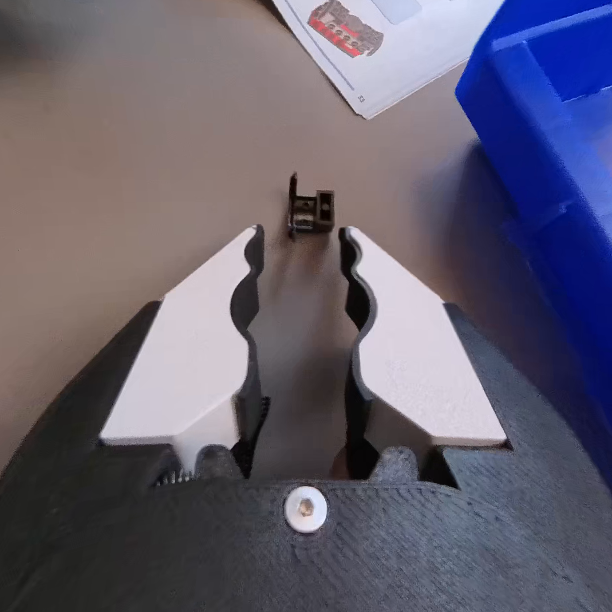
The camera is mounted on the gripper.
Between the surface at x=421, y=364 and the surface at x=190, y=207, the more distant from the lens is the surface at x=190, y=207.
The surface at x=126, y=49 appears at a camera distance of 17 cm.
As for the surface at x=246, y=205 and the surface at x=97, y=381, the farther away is the surface at x=246, y=205.
